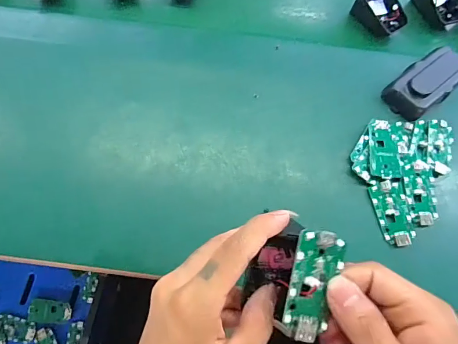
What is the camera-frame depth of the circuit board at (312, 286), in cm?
21.7
